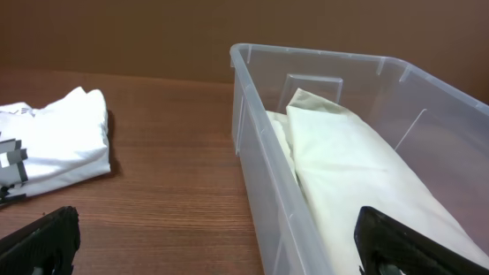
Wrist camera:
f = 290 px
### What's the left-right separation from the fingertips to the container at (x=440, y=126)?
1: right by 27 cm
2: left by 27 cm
1

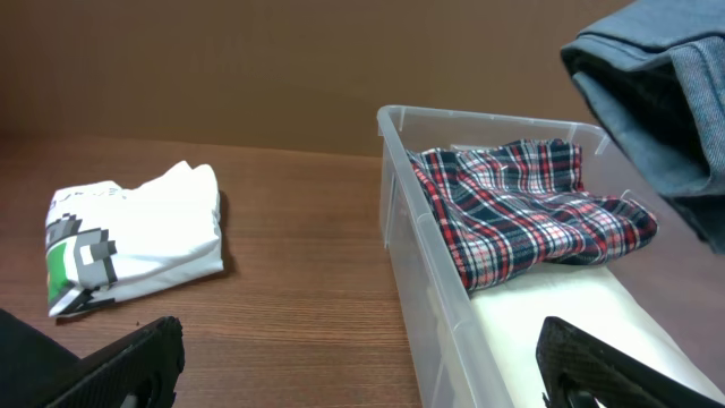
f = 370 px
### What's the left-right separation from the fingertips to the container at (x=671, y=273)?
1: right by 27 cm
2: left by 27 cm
1

